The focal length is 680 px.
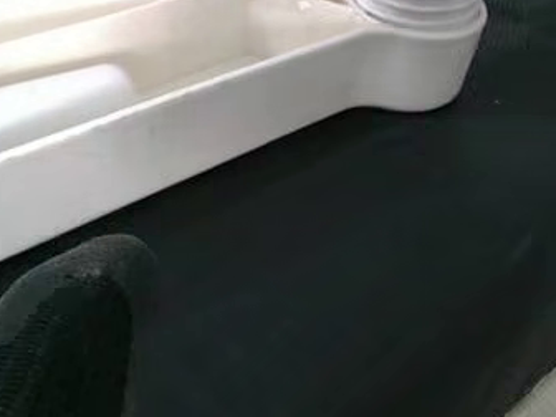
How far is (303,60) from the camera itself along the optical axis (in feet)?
0.81

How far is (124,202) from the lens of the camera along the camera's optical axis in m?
0.24

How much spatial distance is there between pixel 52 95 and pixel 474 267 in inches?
6.16

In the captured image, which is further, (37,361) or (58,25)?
(58,25)

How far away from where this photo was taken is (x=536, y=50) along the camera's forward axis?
0.34 metres

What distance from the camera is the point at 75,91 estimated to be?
23.1 centimetres

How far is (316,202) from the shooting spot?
10.06 inches

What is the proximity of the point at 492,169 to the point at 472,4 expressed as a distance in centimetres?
6.7

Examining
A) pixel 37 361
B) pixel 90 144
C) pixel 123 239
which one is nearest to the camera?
pixel 37 361

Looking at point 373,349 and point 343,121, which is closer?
point 373,349

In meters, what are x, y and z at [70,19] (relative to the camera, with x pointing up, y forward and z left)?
(0.078, 0.284, 0.085)

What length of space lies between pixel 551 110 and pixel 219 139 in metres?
0.16

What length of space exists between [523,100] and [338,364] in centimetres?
17.0

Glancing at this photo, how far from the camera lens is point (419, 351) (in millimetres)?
215

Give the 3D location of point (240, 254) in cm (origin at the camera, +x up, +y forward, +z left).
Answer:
(-1.6, 23.6, 1.2)

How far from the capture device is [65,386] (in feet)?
0.24

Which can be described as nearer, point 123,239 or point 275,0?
point 123,239

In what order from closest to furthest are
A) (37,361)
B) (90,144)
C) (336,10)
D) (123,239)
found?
(37,361) → (123,239) → (90,144) → (336,10)

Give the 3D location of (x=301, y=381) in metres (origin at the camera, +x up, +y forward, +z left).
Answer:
(-0.052, 0.204, -0.008)

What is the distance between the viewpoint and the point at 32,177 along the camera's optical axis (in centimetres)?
20.6

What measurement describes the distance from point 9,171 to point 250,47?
13.1 cm

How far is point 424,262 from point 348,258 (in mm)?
27

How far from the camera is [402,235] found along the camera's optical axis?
24.6 cm
